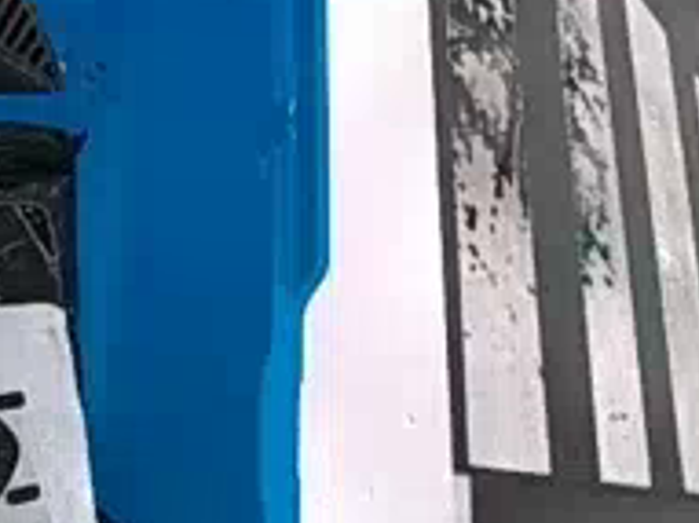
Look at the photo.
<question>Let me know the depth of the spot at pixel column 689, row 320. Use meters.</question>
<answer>3.25 m.</answer>
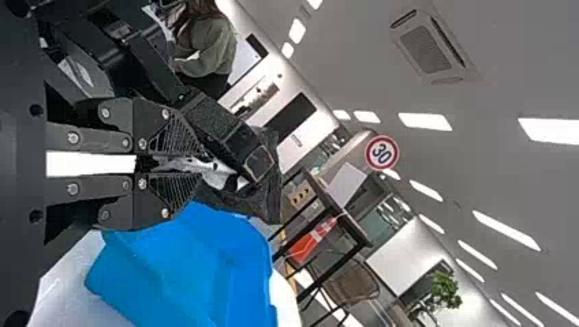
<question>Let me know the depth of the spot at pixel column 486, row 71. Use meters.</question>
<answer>2.57 m.</answer>
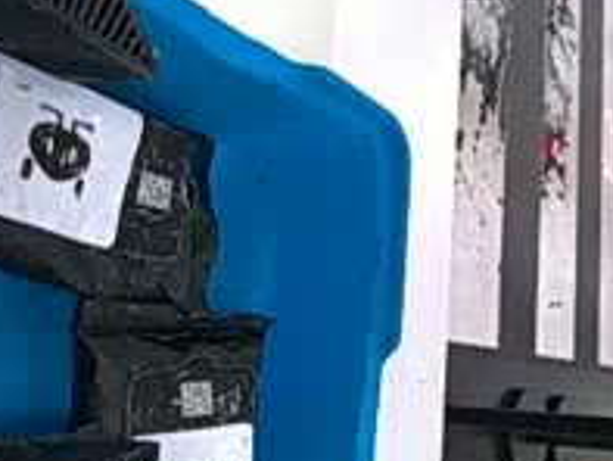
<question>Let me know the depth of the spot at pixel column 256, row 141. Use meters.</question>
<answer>0.35 m.</answer>
